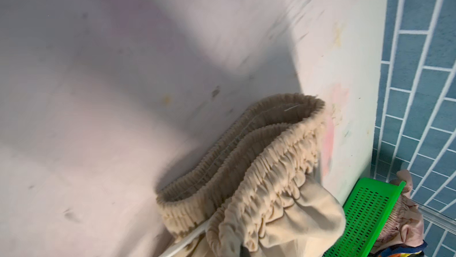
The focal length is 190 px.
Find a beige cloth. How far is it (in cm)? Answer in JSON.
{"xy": [250, 187], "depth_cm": 11.0}
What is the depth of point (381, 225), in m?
0.49
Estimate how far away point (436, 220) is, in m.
0.68
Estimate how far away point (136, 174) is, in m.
0.11
